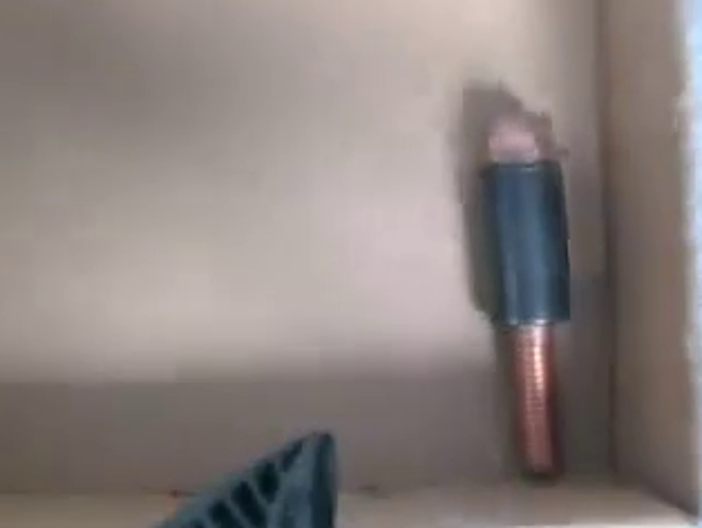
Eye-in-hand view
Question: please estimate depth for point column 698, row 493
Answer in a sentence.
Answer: The distance from the camera to point column 698, row 493 is 17.5 cm.

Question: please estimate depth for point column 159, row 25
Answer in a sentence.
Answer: The distance from the camera to point column 159, row 25 is 22.7 cm.

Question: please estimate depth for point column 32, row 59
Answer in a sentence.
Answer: The distance from the camera to point column 32, row 59 is 22.7 cm.

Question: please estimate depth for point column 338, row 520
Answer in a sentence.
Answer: The distance from the camera to point column 338, row 520 is 18.7 cm.

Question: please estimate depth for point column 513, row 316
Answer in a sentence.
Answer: The distance from the camera to point column 513, row 316 is 20.8 cm.

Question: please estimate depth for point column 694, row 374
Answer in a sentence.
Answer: The distance from the camera to point column 694, row 374 is 17.9 cm.

